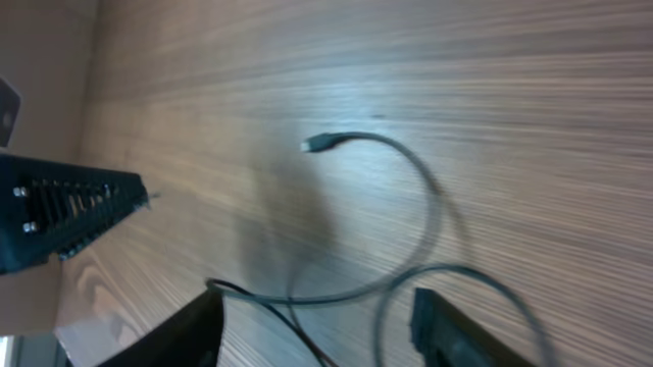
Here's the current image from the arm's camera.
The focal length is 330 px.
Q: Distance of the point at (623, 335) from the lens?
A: about 15.8 cm
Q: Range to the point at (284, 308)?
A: about 29.6 cm
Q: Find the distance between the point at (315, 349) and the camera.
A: about 27.1 cm
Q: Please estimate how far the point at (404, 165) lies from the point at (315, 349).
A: about 16.6 cm
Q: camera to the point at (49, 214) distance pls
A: about 19.4 cm
